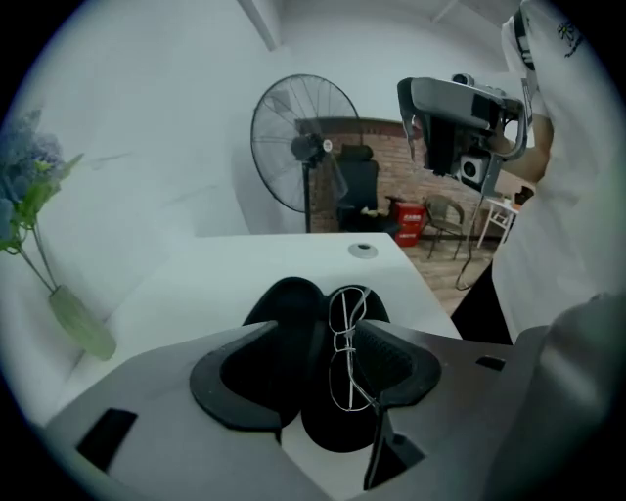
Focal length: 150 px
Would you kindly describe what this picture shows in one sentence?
A gripper reaches over a white table toward an open black case with a white cord in it, with flowers to the left, a standing fan and chairs behind, and a person in white holding a similar device on the right.

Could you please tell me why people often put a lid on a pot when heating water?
A lid keeps heat in, so the water boils sooner.

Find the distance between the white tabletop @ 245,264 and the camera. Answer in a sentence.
The image puts the white tabletop @ 245,264 at a depth of 30.5cm.

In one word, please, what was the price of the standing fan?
Unknown

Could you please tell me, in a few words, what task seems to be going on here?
Handling a black case and white cord.

